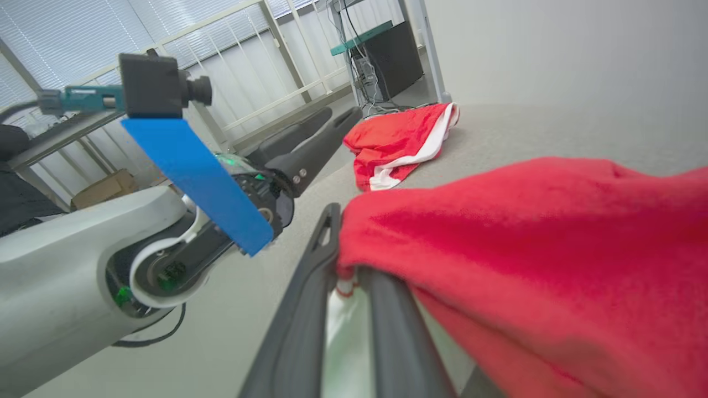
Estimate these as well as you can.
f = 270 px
estimated 3D distance, the surface at (271, 266) to the surface at (199, 183): 0.24 m.
further back: the surface at (332, 77) or the surface at (271, 266): The surface at (332, 77).
depth at the surface at (199, 183): 0.12 m.
